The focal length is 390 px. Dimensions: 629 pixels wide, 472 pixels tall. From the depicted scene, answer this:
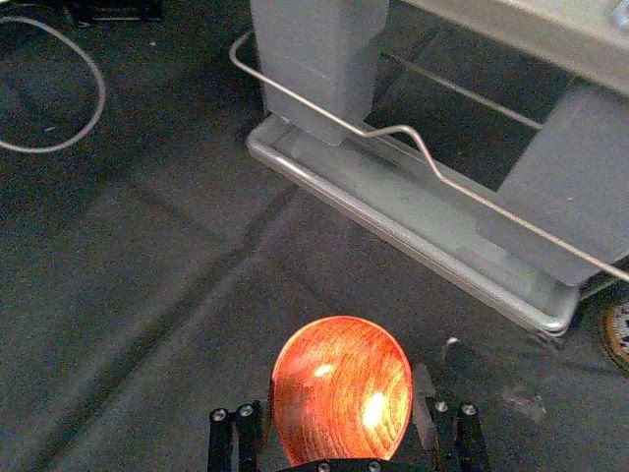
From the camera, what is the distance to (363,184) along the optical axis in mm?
273

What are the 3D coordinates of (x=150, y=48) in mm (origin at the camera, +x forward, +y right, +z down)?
(346, -147, -170)

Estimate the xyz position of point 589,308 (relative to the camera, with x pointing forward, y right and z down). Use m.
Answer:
(0.236, 0.169, 0.044)

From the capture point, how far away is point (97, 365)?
0.223m

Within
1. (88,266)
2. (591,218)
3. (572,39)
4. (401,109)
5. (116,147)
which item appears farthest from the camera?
(401,109)

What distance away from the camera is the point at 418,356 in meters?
0.225

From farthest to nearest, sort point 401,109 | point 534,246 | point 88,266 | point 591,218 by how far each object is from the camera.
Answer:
1. point 401,109
2. point 88,266
3. point 534,246
4. point 591,218

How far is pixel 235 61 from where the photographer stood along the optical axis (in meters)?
0.221

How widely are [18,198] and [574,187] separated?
1.119 feet

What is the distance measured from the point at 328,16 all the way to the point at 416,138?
6.6 cm

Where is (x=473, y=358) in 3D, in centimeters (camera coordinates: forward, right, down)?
(22.4, 9.2, 7.1)

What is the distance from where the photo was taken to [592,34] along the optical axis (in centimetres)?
10.6

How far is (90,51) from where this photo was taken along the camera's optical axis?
345mm

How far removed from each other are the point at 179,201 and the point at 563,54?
0.235 meters

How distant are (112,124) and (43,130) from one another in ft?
0.179

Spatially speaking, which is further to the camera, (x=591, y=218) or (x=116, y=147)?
(x=116, y=147)

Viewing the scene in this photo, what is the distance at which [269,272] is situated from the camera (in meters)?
0.250

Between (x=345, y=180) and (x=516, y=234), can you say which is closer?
(x=516, y=234)

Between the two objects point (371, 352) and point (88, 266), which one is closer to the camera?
point (371, 352)

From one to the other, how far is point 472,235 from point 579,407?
4.42 inches

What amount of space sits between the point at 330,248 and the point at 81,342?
163 millimetres

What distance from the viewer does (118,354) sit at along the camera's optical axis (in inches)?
8.91

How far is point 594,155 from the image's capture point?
5.52 inches
